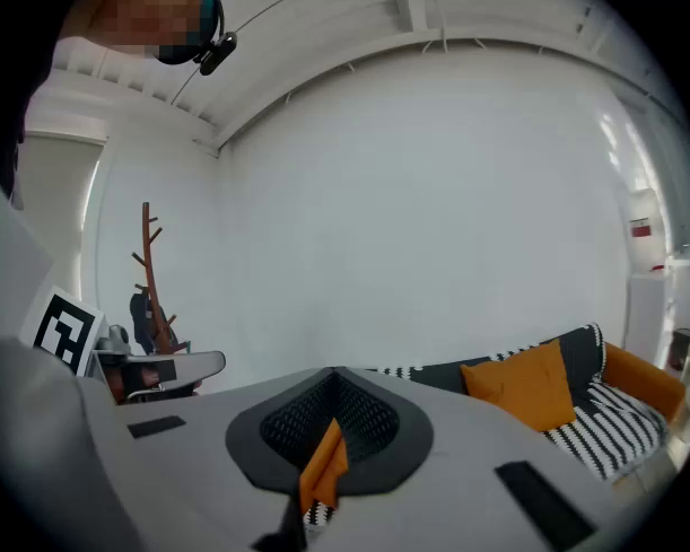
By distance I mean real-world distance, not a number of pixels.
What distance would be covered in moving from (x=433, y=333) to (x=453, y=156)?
0.859 metres

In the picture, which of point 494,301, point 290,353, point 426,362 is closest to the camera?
point 494,301

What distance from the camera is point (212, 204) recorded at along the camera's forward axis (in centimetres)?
106.4

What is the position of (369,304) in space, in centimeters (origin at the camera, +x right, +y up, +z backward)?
(12.4, -14.1, -83.6)

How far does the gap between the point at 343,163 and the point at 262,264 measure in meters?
0.816

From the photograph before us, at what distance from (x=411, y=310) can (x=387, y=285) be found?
16.6 centimetres

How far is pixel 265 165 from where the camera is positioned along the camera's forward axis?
1.062m

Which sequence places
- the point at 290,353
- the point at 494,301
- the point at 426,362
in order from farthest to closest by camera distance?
the point at 290,353 → the point at 426,362 → the point at 494,301

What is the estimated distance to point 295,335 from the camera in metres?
1.010

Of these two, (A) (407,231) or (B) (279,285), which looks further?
(B) (279,285)

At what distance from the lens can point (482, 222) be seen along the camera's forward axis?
0.630 meters

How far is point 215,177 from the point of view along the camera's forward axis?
1.091m

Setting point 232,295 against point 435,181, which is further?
point 232,295

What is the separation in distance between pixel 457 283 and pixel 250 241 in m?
1.301

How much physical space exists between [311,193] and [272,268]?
52.4cm

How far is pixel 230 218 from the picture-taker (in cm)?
120.9

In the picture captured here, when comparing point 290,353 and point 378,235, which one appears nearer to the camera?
point 378,235

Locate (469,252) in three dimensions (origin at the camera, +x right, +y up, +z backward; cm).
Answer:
(55.0, 10.8, -66.1)

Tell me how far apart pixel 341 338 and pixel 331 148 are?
1100 millimetres

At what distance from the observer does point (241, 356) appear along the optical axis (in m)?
1.054

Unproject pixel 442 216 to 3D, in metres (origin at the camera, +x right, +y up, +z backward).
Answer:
(0.441, 0.273, -0.698)

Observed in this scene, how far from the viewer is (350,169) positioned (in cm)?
84.2

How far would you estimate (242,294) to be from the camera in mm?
1174
